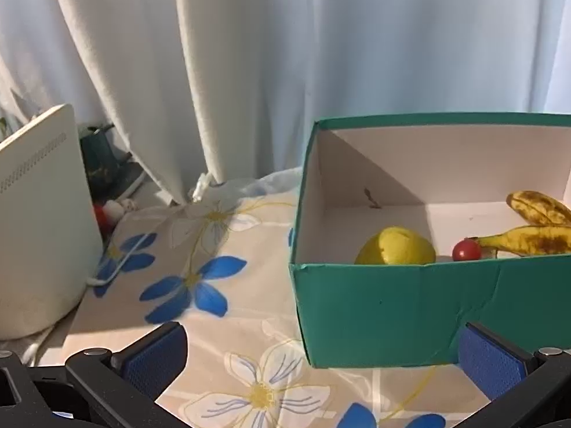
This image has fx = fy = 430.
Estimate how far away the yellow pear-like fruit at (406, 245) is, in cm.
35.4
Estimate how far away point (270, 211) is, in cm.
48.6
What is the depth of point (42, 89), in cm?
52.4
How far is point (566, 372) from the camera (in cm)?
8.2
